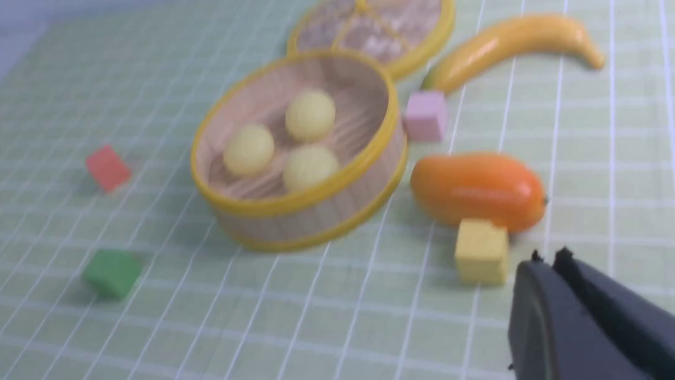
the yellow cube physical width ... 1.5 inches.
